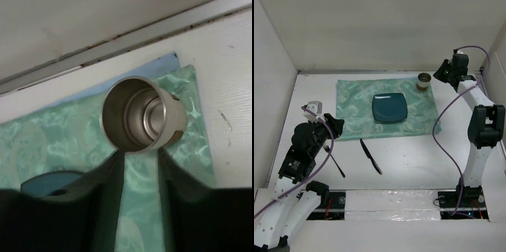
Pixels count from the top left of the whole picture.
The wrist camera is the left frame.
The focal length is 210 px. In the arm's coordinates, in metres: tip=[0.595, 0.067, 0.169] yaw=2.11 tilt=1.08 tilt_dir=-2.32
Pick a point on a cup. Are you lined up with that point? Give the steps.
Cup: pixel (142, 114)
Spot straight below the gripper: (193, 151)
Offset right in the picture ≈ -0.059 m
Offset up in the picture ≈ 0.048 m
Picture right, in the arm's axes = (cos(yaw), sin(yaw)) = (cos(2.11), sin(2.11)) = (-0.513, 0.858)
Picture up, in the arm's axes = (-sin(yaw), cos(yaw)) = (-0.858, -0.513)
Move = offset right · picture right + offset up · picture up = -0.059 · (-0.513, 0.858) + 0.048 · (-0.858, -0.513) = (-0.011, -0.075) m
New position = tip + move = (0.595, 0.067) + (-0.011, -0.075) = (0.584, -0.008) m
Length of the move = √((-0.011)² + (-0.075)²) = 0.076 m
Lined up (within 0.02 m)? 0.076 ≥ 0.02, so no
